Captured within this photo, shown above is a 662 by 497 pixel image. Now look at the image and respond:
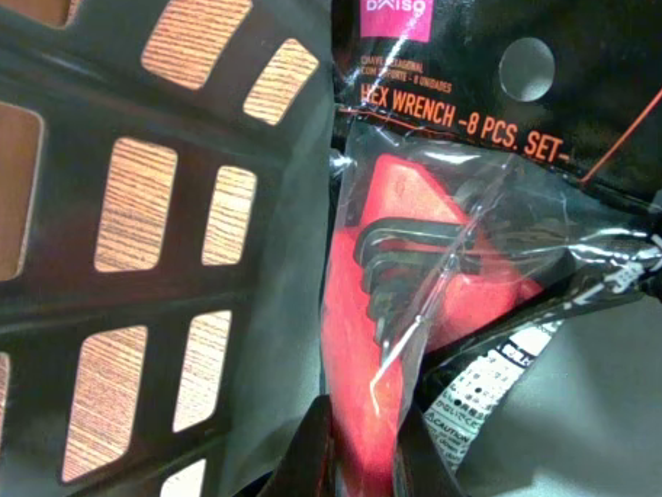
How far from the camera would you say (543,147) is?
3.50 inches

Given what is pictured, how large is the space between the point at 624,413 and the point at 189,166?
0.100 meters

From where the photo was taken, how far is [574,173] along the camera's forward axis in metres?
0.087

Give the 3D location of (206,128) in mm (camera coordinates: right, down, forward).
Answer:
(-21, -20, 82)

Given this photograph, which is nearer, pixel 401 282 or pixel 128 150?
pixel 128 150

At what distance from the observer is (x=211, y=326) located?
0.099 meters

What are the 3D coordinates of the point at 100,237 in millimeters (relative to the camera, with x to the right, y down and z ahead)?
(-33, -2, 71)

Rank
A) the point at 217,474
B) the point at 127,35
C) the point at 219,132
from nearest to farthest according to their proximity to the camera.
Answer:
1. the point at 127,35
2. the point at 219,132
3. the point at 217,474

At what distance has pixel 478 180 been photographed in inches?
3.68

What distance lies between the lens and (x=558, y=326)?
0.305 feet

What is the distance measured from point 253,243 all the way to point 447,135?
4.7cm

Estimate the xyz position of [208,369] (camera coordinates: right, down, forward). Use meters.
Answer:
(-0.026, 0.026, 0.101)

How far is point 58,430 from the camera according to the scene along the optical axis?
0.073 metres

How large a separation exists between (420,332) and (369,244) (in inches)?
0.82

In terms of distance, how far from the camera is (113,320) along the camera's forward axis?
0.077 m

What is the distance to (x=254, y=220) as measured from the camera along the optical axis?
4.01 inches

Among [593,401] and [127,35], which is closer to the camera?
[127,35]

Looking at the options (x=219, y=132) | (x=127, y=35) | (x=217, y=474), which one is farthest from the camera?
(x=217, y=474)

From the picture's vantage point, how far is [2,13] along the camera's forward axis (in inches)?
2.03

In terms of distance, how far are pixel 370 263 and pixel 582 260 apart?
0.041 m

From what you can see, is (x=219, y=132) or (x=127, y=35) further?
(x=219, y=132)

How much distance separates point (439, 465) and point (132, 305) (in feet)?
0.177

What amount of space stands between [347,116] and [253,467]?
8.8cm
